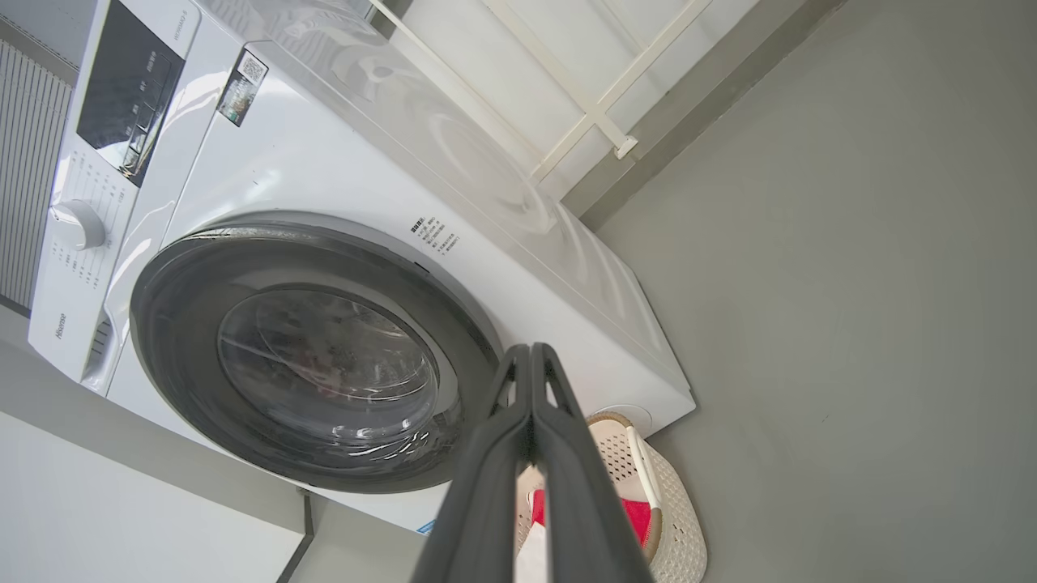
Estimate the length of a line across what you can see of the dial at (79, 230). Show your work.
Physical size ≈ 5.7 cm
Endpoints: (72, 200), (84, 249)
Apparent size = √((84 − 72)² + (249 − 200)²) = 50 px
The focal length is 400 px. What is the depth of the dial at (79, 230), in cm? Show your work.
Distance from the camera = focal length × physical size / apparent size = 400 × 5.7 / 50 = 45.6 cm
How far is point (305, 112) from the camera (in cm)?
37.7
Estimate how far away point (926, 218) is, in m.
0.514
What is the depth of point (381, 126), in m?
0.441
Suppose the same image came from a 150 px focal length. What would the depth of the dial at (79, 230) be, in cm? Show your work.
Distance from the camera = focal length × physical size / apparent size = 150 × 5.7 / 50 = 17.1 cm
